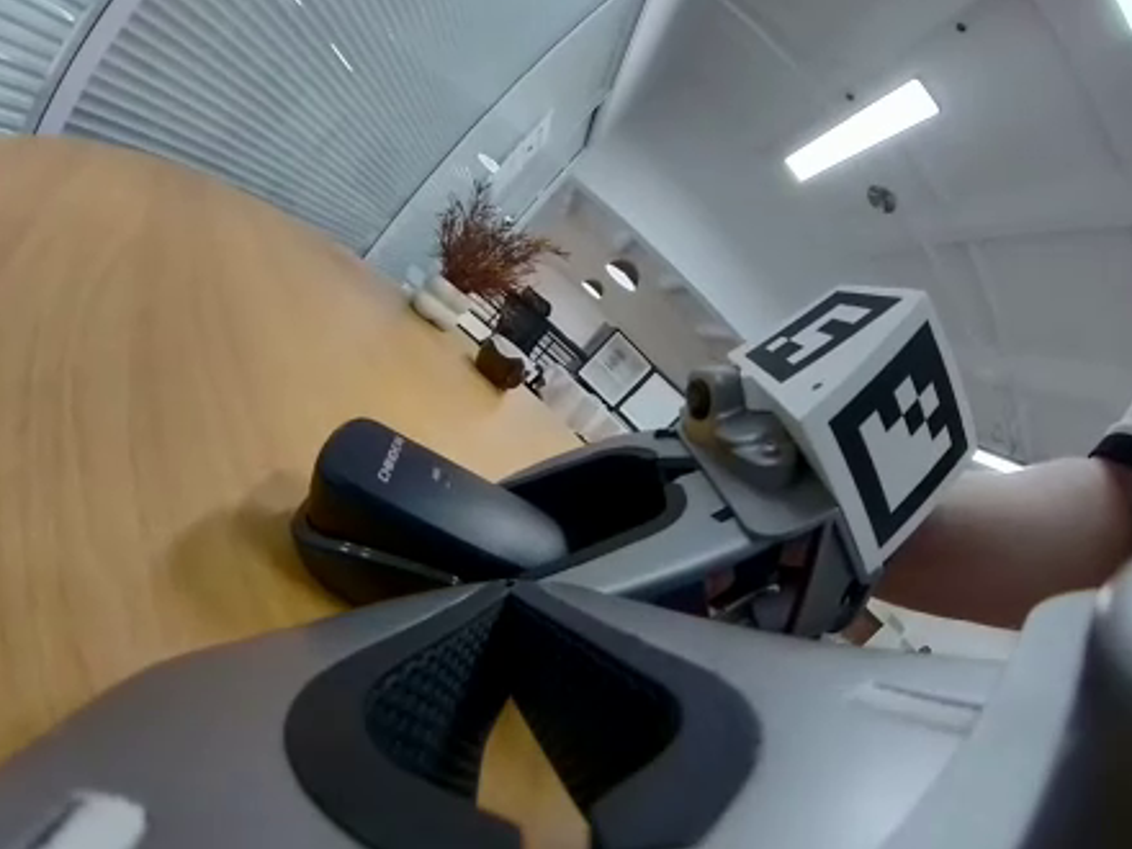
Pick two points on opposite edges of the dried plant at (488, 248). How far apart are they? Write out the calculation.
True span ≈ 14.3 cm
Opposite edges: (456, 285), (510, 226)
Span in the image = √((510 - 456)² + (285 - 226)²) = 80 px
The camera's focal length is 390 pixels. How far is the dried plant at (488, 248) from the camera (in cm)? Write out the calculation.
Depth = focal length · true span / span in the image = 390 · 14.3 / 80 = 69.7 cm
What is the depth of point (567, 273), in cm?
435.1
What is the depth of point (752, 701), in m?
0.046
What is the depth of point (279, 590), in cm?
11.1
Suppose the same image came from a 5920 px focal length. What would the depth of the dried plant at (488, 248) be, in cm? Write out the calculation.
Depth = focal length · true span / span in the image = 5920 · 14.3 / 80 = 1058.2 cm
